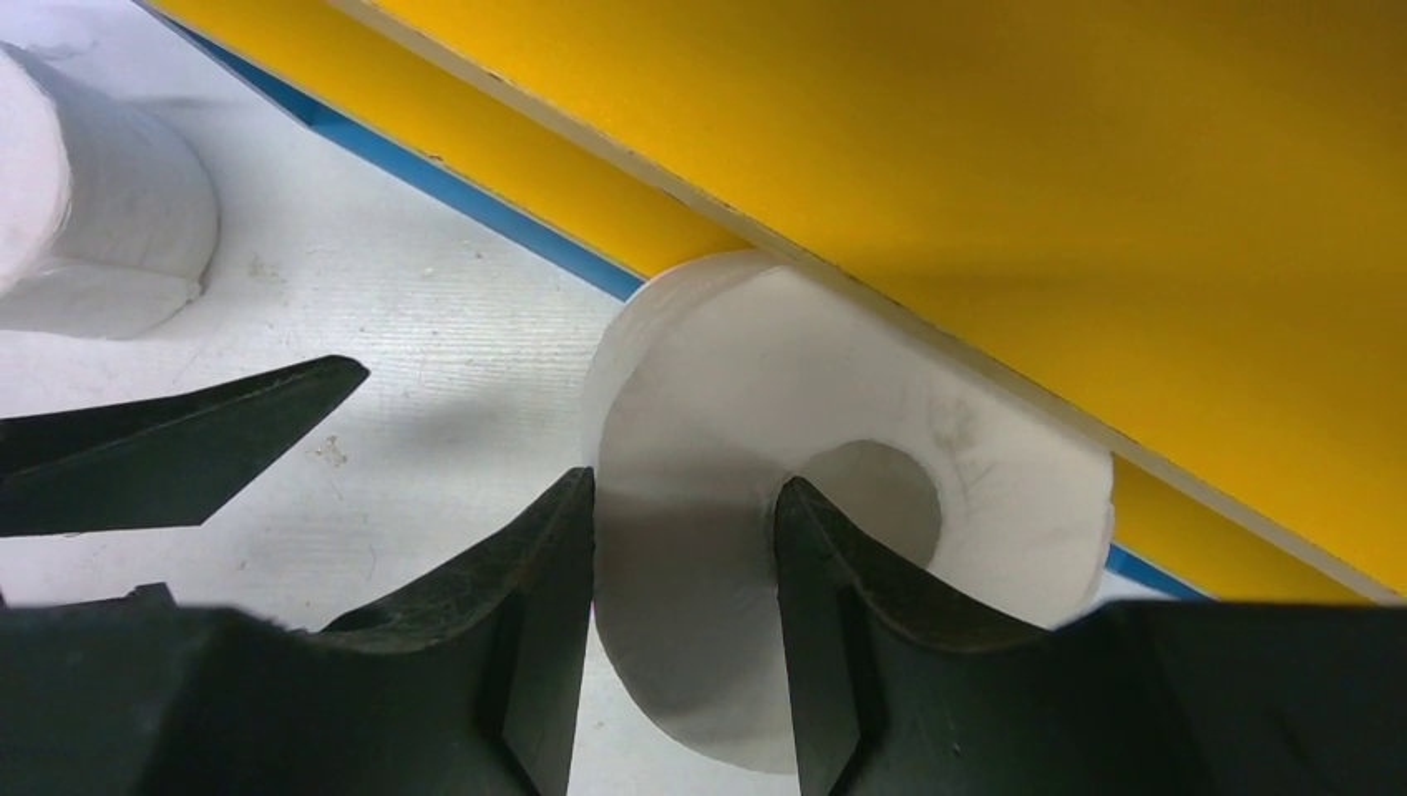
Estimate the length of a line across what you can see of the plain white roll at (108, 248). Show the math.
Actual size ~ 10.7 cm
Edge pixels: (108, 98), (108, 337)
Apparent size = 337 - 98 = 239 px
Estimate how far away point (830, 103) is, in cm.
11.2
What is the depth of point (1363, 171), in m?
0.120
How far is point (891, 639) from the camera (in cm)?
6.5
